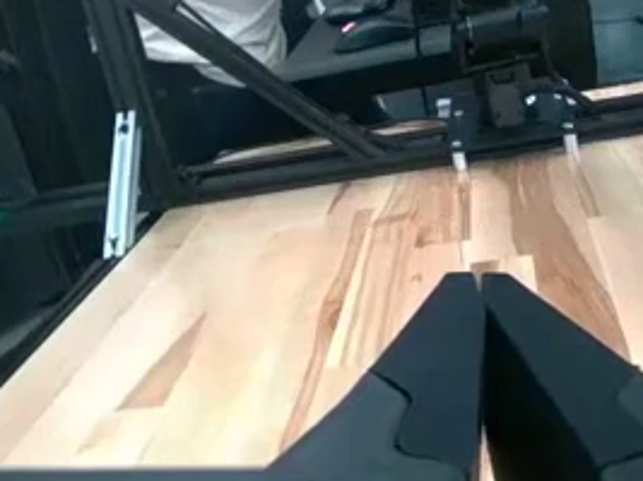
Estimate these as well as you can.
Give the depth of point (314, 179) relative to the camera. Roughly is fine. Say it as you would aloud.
seventy-eight centimetres
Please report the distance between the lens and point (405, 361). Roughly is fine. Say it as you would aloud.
eight centimetres
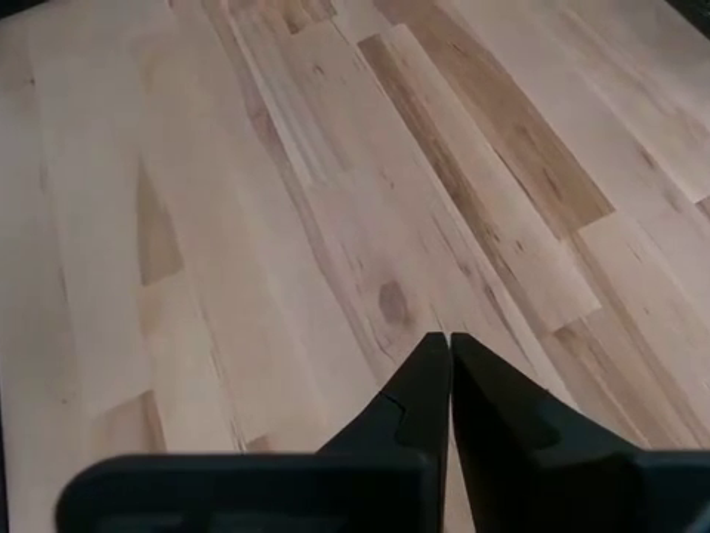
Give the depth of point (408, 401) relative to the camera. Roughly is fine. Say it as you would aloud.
seven centimetres
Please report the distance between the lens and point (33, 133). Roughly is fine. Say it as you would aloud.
forty-two centimetres
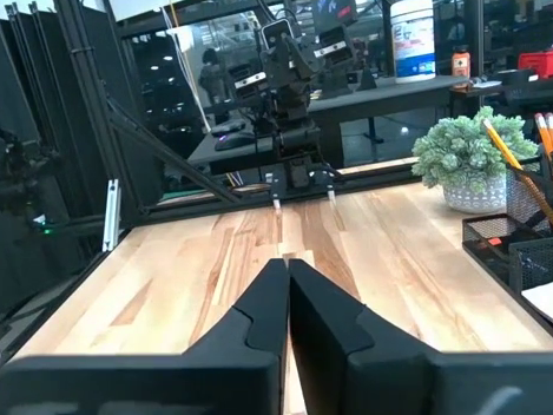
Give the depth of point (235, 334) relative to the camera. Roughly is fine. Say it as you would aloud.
six centimetres
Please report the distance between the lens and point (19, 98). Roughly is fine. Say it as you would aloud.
two hundred twenty-three centimetres
